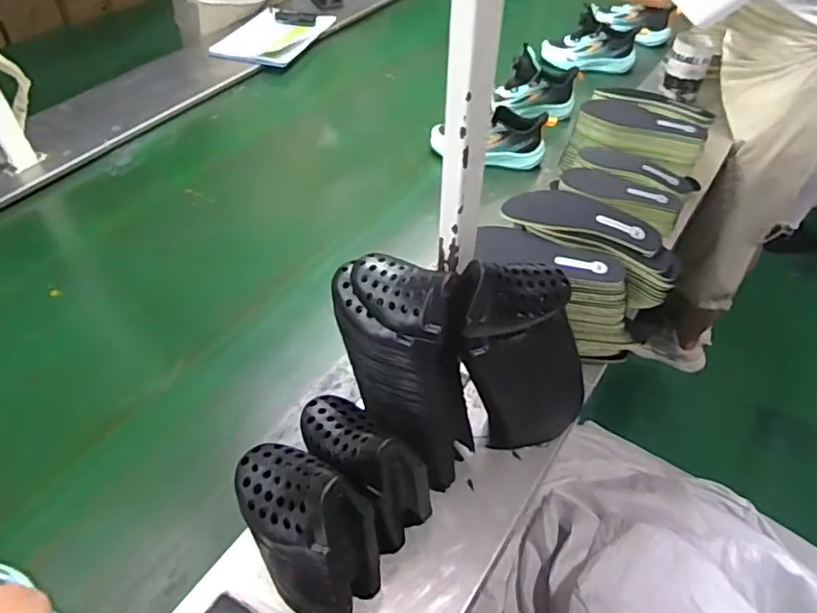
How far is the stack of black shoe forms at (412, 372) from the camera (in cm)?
63.0
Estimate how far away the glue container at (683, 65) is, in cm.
125.8
